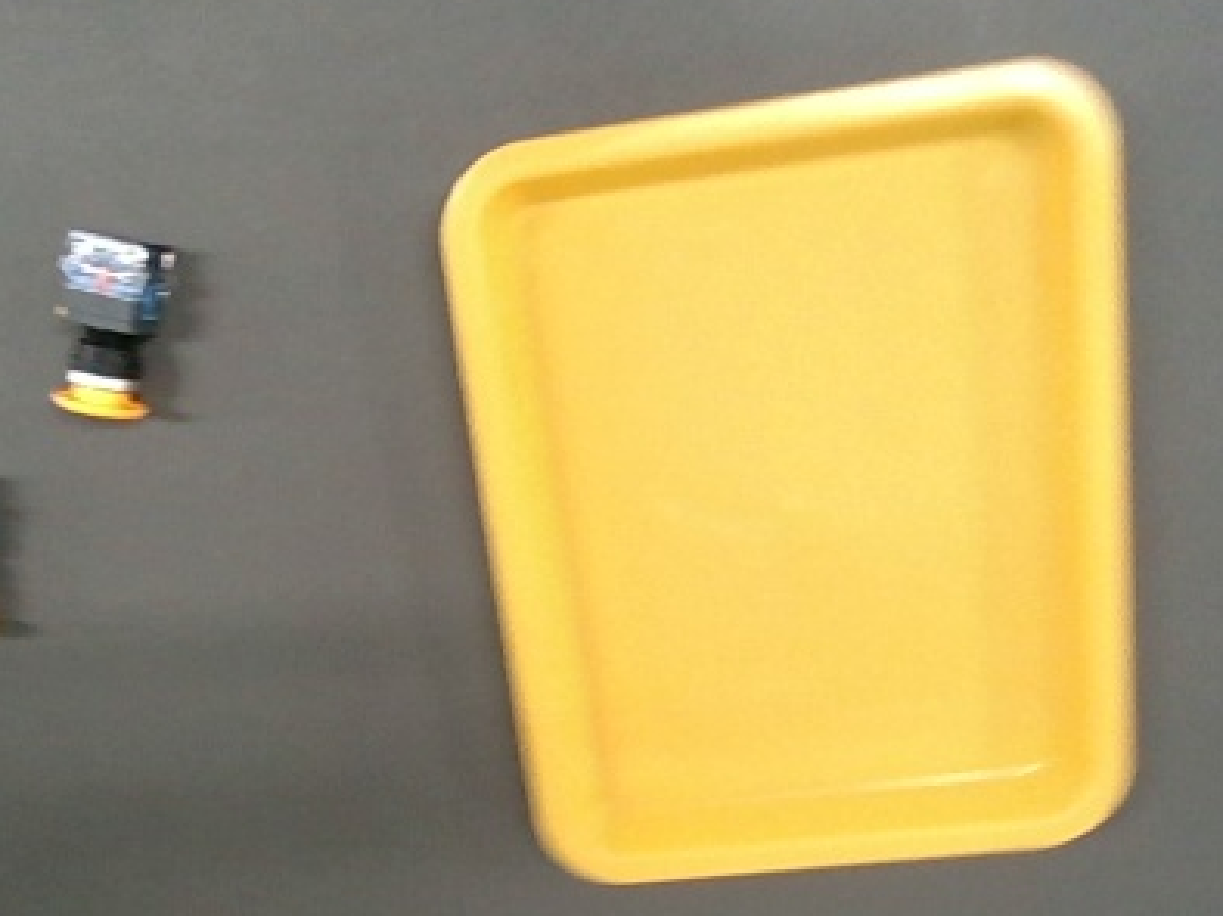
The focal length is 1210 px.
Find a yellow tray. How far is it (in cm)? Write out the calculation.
Position in the image: (793, 352)
Edges: (771, 102), (847, 862)
Span in the image = sqrt((847 - 771)^2 + (862 - 102)^2) = 764 px
Physical span: about 33.3 cm
Distance from the camera = focal length * physical span / span in the image = 1210 * 33.3 / 764 = 52.7 cm
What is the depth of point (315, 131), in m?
0.51
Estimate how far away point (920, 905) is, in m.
0.59
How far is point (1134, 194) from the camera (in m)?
0.48
